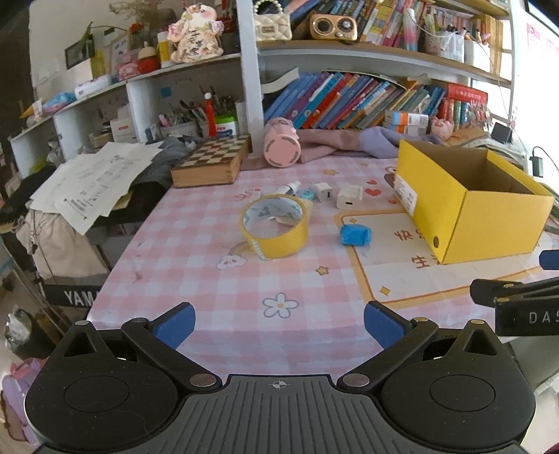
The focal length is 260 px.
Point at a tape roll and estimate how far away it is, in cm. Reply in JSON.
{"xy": [276, 205], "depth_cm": 38.9}
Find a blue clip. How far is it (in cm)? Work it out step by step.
Position in the image: (354, 234)
Edges: (340, 235), (371, 235)
Size in the image = 371 - 340 = 31 px
Real size ≈ 4.5 cm
Depth = focal length · real size / size in the image = 260 · 4.5 / 31 = 37.7 cm
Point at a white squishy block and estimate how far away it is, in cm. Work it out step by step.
Position in the image: (350, 196)
Edges: (337, 196), (362, 198)
Size in the image = √((362 - 337)² + (198 - 196)²) = 25 px
Real size ≈ 4.4 cm
Depth = focal length · real size / size in the image = 260 · 4.4 / 25 = 45.8 cm
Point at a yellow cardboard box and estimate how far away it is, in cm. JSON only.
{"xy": [474, 207], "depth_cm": 26.6}
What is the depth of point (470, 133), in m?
0.655
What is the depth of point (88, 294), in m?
0.849
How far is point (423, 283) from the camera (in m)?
0.304
